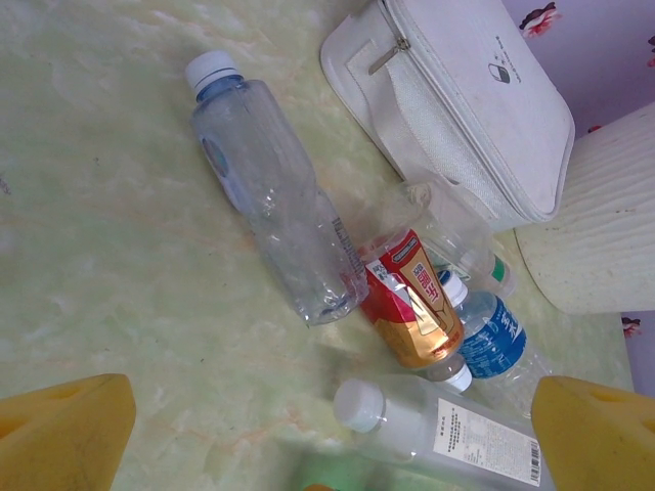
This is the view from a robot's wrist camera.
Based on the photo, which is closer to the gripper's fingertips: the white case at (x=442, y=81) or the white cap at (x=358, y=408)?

The white cap

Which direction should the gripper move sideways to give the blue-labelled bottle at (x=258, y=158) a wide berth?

Right

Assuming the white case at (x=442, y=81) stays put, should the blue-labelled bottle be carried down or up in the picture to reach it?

Up

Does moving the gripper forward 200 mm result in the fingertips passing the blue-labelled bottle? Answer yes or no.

Yes

